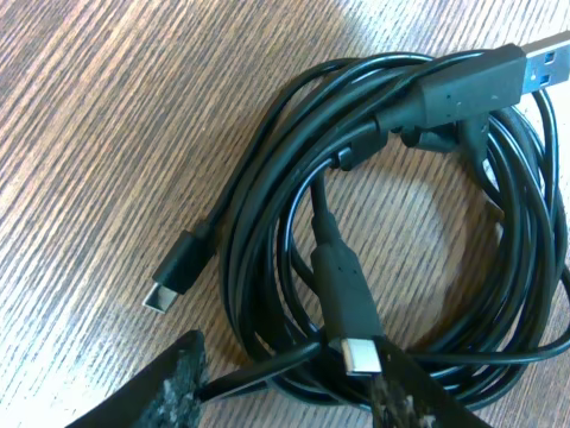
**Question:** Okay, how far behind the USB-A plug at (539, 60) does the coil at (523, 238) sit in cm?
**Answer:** 2.2

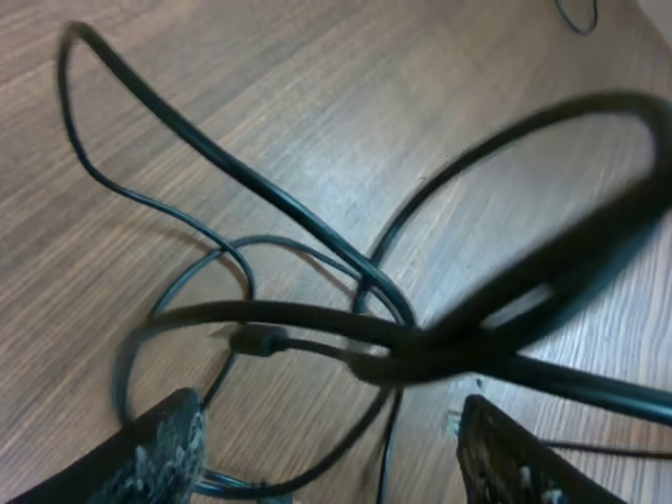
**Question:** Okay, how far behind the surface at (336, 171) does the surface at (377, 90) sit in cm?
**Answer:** 4.3

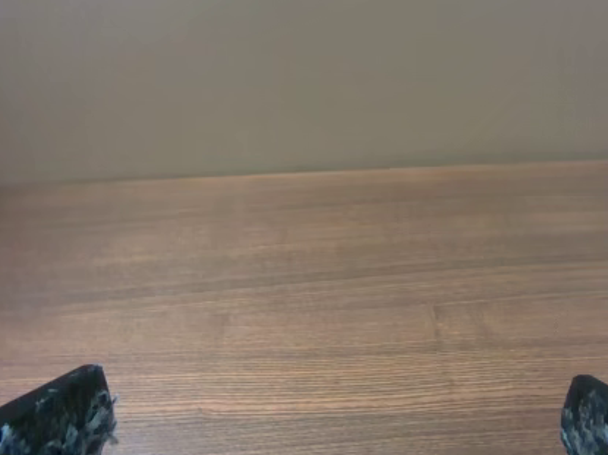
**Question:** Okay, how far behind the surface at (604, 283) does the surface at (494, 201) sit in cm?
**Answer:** 14.1

